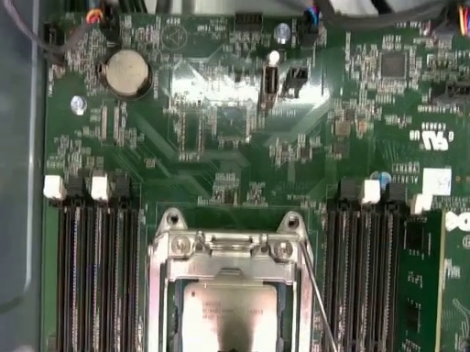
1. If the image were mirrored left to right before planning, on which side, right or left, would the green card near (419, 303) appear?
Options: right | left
left
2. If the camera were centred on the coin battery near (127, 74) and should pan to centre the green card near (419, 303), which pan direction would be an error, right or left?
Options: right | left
left
